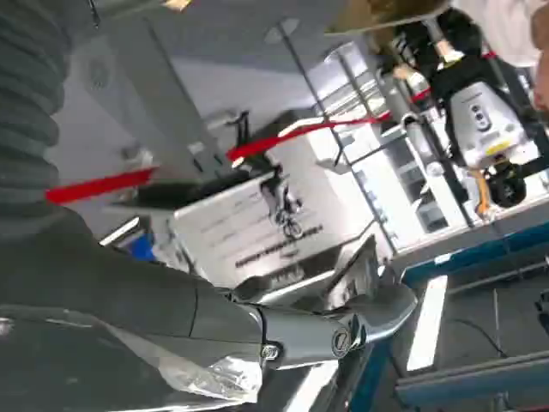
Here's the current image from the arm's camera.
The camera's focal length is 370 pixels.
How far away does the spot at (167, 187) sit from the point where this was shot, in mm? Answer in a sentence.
The spot at (167, 187) appears at a camera distance of 1146 millimeters.

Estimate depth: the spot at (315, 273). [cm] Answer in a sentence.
Looking through the camera, the spot at (315, 273) is about 457.6 centimeters away.

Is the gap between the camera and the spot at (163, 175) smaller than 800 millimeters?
No.

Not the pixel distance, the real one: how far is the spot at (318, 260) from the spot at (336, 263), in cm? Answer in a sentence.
The Euclidean distance from the spot at (318, 260) to the spot at (336, 263) measures 22.9 centimeters.

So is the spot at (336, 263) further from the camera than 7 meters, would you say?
No.

